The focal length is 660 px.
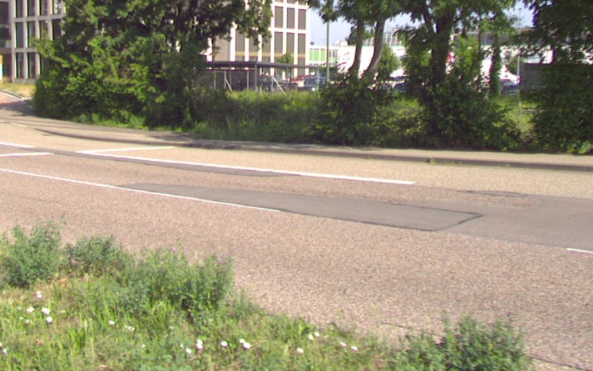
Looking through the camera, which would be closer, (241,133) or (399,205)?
(399,205)

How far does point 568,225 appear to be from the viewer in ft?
24.7

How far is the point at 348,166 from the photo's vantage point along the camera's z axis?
14.1 meters

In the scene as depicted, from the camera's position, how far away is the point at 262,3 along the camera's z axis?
118ft

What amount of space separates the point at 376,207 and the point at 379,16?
34.3ft

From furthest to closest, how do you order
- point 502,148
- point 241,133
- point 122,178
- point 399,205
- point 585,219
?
point 241,133
point 502,148
point 122,178
point 399,205
point 585,219

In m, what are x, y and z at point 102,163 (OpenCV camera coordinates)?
(-4.39, -0.45, 14.46)

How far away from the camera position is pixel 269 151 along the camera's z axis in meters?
17.7

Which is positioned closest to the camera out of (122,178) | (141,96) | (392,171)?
(122,178)

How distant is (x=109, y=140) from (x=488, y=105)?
12.6 meters

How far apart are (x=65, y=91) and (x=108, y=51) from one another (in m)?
3.03

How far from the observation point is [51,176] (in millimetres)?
11944

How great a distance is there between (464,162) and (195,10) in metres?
25.4

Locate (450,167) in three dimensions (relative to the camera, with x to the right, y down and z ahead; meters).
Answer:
(3.09, -0.38, 13.86)

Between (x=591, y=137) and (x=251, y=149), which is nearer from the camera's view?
(x=591, y=137)

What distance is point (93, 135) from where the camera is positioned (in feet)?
81.7

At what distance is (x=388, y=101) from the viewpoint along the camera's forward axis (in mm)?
19231

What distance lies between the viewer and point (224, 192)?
33.0 ft

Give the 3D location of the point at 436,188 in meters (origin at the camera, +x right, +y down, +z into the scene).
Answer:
(2.18, 0.02, 10.78)

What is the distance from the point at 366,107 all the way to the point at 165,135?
9.94 m

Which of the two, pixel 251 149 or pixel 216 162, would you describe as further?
pixel 251 149

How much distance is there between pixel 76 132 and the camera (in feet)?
86.6

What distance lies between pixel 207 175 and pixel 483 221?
5844 millimetres
